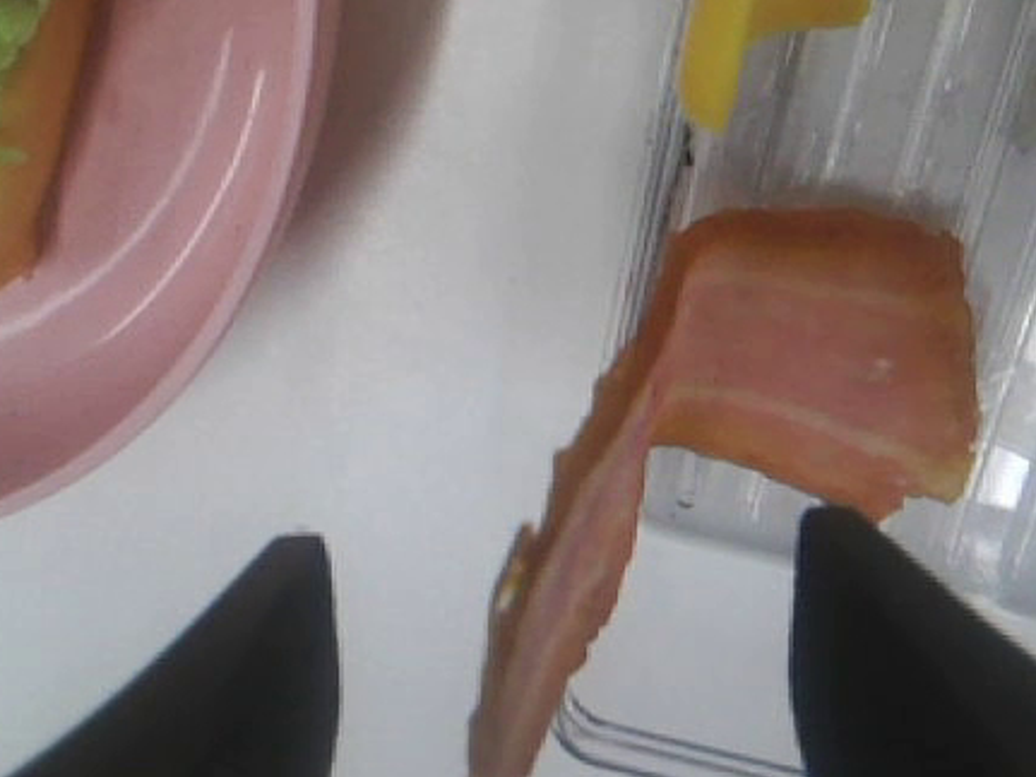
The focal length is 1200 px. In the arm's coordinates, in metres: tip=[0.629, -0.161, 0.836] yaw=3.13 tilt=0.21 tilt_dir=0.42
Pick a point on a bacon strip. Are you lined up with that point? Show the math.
Bacon strip: pixel (799, 352)
Going straight down, the gripper lands at: (543, 601)
Gap right in the picture ≈ 0.027 m
Gap up in the picture ≈ -0.008 m, ignoring height (the point only appears above the landing spot because of the viewpoint)
Picture right, in the arm's axes = (cos(yaw), sin(yaw)) = (cos(3.13), sin(3.13)) = (-1.000, 0.012)
Picture up, in the arm's axes = (-sin(yaw), cos(yaw)) = (-0.012, -1.000)
Move = gap right × picture right + gap up × picture up = 0.027 × (-1.000, 0.012) + (-0.008) × (-0.012, -1.000) = (-0.027, 0.008) m
New position = tip + move = (0.629, -0.161) + (-0.027, 0.008) = (0.602, -0.153) m
Distance to move = √((-0.027)² + 0.008²) = 0.028 m
Lined up (within 0.02 m)? 0.028 ≥ 0.02, so no
